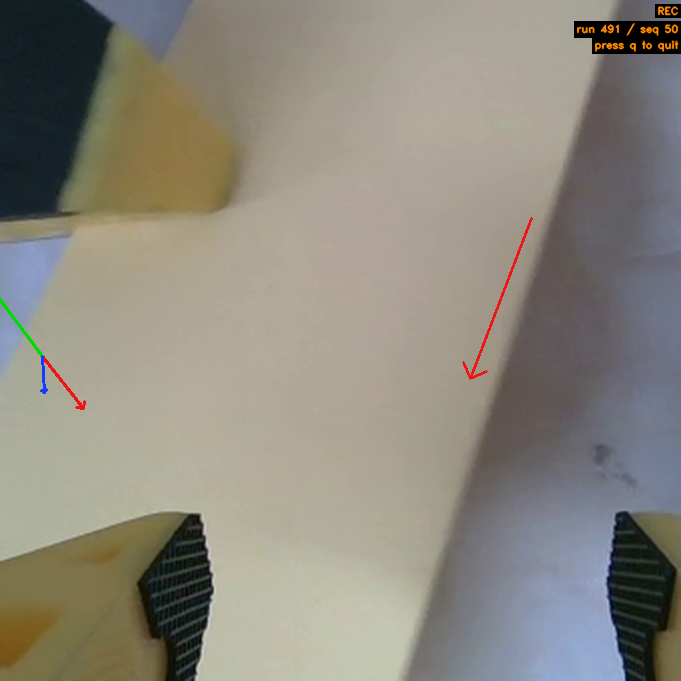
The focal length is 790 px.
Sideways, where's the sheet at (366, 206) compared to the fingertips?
left by 0.9 centimeters
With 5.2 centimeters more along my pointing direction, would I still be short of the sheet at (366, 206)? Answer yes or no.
yes
